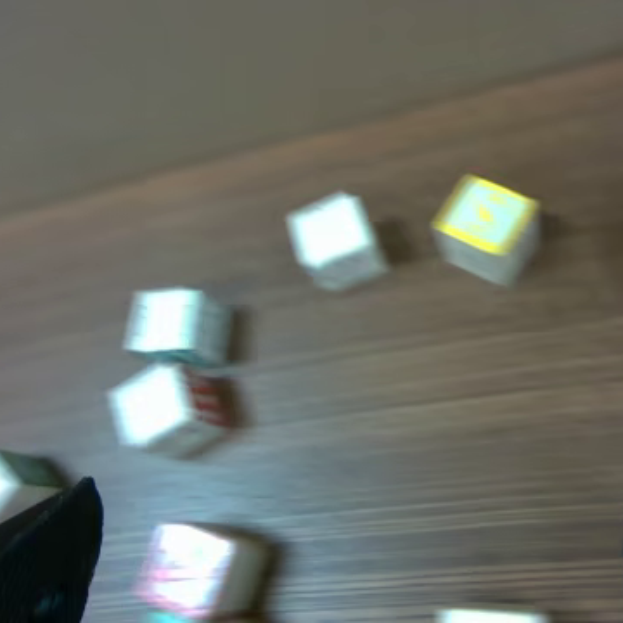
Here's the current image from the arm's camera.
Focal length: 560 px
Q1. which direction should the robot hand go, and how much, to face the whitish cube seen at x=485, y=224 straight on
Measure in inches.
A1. 2.0 inches right; 0.3 inches up

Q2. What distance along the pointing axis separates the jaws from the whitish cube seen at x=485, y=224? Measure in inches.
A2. 6.2 inches

